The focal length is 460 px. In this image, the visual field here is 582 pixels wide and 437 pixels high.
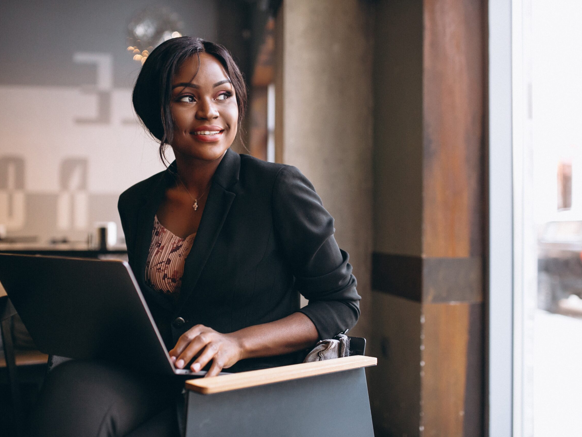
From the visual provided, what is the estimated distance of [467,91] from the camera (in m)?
2.03

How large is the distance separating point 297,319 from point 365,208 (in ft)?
4.96

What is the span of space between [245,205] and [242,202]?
1 cm

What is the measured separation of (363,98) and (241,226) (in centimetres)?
164

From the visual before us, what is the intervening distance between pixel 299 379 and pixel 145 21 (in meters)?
4.34

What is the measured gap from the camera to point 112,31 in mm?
5730

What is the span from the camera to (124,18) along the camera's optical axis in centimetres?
577

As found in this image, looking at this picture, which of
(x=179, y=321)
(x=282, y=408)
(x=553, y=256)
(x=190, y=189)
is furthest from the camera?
(x=553, y=256)

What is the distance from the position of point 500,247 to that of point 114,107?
509 centimetres

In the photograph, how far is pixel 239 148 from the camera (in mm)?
3423

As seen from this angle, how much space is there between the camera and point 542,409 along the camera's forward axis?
2.26 metres

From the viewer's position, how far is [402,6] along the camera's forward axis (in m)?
2.20

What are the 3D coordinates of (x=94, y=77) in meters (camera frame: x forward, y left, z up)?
(5.70, 2.44, 1.75)

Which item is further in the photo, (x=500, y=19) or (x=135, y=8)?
(x=135, y=8)

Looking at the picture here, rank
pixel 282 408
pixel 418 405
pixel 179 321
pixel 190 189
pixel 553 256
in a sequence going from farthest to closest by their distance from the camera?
pixel 553 256 → pixel 418 405 → pixel 190 189 → pixel 179 321 → pixel 282 408

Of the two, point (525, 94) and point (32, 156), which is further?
point (32, 156)

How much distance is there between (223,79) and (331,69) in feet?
4.71

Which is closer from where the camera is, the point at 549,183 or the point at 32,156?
the point at 549,183

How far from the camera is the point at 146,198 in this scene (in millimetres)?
1306

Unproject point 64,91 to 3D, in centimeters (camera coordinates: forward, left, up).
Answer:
(563, 278, 155)

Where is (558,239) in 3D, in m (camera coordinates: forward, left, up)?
(4.79, -2.74, -0.21)

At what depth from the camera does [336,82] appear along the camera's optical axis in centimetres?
247

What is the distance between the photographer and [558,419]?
2214 mm
